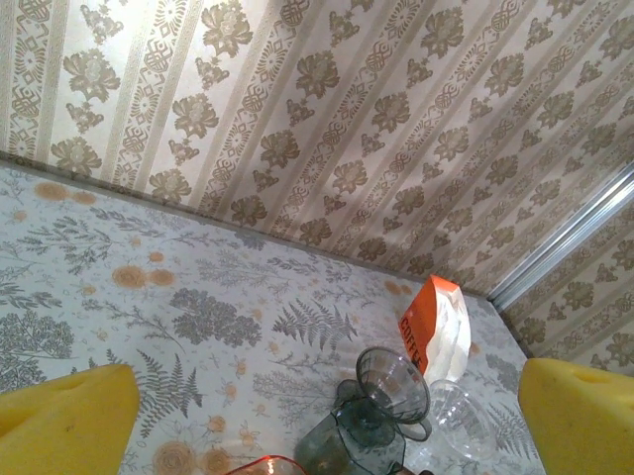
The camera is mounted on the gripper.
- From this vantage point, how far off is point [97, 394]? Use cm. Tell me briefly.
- Its depth is about 7.9 centimeters.
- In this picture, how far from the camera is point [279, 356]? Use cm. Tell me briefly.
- Maybe 53.0 centimeters.
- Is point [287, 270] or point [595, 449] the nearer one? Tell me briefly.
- The closer one is point [595, 449].
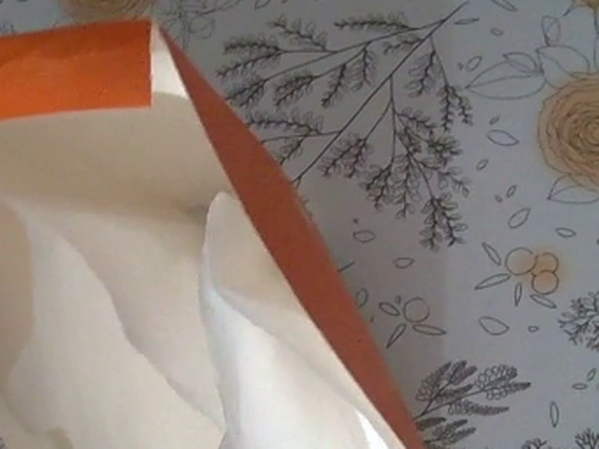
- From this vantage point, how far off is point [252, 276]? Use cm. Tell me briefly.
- Its depth is about 10.9 centimeters.
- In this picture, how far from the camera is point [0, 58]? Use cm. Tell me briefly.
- Maybe 10.5 centimeters.
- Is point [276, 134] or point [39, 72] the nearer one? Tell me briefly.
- The closer one is point [39, 72].
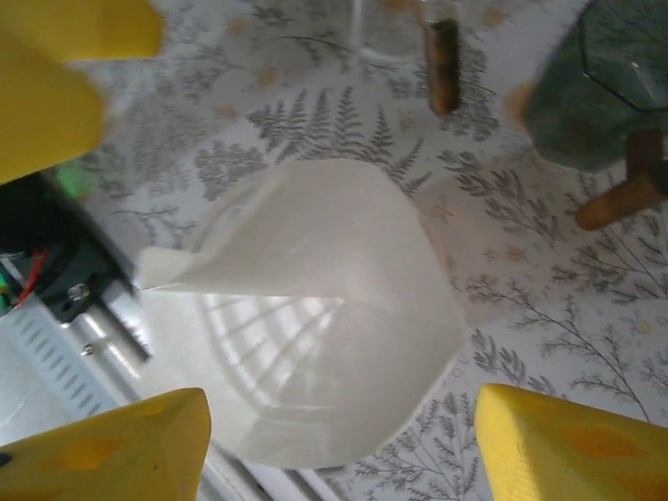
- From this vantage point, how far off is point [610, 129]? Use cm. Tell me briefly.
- Its depth is about 22.8 centimeters.
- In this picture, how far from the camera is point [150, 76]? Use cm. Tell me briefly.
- Maybe 36.1 centimeters.
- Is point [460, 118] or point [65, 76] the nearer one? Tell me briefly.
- The closer one is point [65, 76].
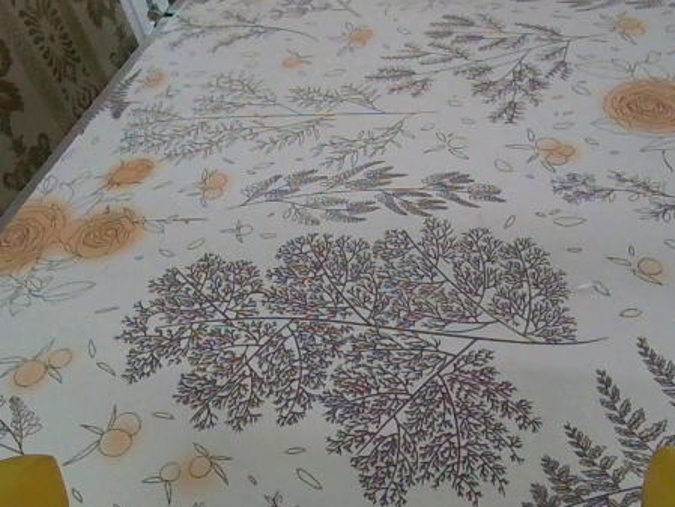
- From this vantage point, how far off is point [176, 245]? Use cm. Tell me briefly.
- Its depth is about 23.7 centimeters.
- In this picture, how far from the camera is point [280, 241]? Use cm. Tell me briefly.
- Maybe 23.0 centimeters.
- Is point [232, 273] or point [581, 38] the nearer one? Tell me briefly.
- The closer one is point [232, 273].
